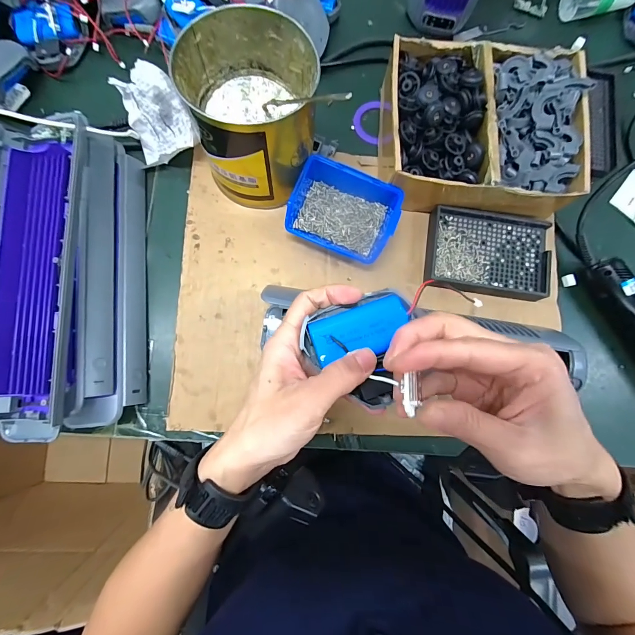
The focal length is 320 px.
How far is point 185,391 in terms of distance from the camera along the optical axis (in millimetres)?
338

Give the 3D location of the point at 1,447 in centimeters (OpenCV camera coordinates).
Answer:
(-76.8, 31.7, 78.9)

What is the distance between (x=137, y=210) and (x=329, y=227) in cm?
21.4

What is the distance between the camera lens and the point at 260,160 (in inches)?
11.77

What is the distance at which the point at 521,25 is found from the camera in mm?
446

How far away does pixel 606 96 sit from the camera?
41.2 cm

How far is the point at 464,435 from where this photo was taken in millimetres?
184

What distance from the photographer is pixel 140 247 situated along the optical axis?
0.355 metres

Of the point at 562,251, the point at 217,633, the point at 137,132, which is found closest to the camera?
the point at 217,633

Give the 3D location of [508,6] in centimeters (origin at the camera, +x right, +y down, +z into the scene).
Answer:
(26.4, -42.9, 44.7)

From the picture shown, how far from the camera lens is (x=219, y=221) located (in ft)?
1.213

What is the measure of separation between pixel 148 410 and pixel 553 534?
0.385m

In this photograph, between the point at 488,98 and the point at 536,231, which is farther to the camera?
the point at 536,231

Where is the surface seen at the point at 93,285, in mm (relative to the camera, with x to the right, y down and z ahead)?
(-214, -30, 310)

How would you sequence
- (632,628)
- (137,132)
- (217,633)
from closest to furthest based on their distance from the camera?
(217,633) < (632,628) < (137,132)

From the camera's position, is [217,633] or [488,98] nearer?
[217,633]

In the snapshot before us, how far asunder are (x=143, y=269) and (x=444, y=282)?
332 millimetres

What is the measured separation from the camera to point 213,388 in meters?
0.342

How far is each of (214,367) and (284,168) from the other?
221 mm

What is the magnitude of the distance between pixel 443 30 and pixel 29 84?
517mm

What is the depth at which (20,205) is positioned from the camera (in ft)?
0.967

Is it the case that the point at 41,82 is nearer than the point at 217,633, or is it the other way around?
the point at 217,633

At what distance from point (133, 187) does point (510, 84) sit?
0.419 m
